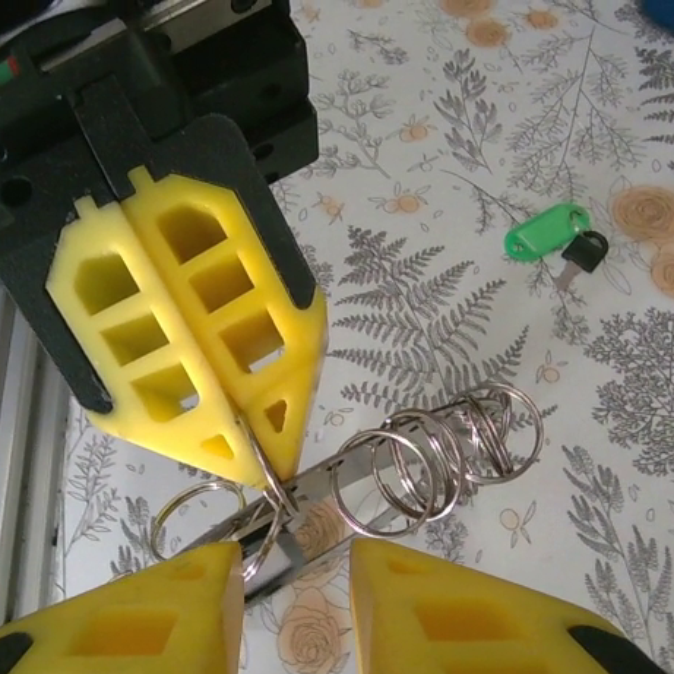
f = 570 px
Measured from the fingertips in the gripper frame, the green tag at column 550, row 230 lies 14.0 cm right, 0.2 cm up and 23.1 cm forward.
Compared with the jaws, the black-headed key at column 588, row 247 is off to the right.
The axial distance from the jaws to the black-headed key at column 588, row 247 is 22.1 cm.
